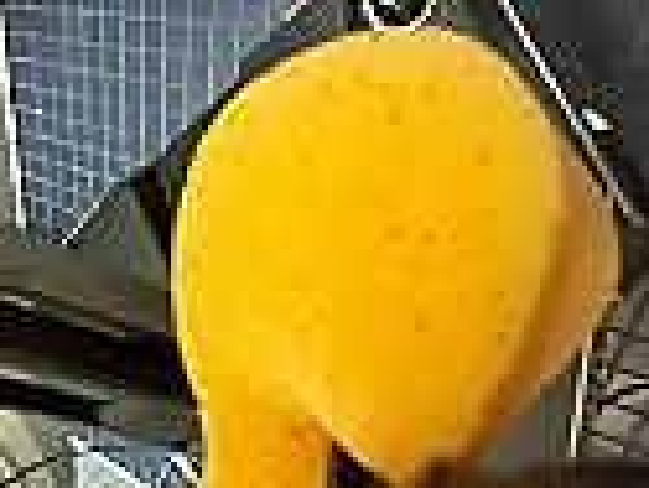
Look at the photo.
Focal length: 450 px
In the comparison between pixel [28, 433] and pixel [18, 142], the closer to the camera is pixel [28, 433].
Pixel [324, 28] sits 14.7 inches from the camera.
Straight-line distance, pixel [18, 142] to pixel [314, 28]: 38.1 inches.
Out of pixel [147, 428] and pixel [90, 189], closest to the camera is pixel [147, 428].
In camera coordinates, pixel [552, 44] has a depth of 13.7 inches.
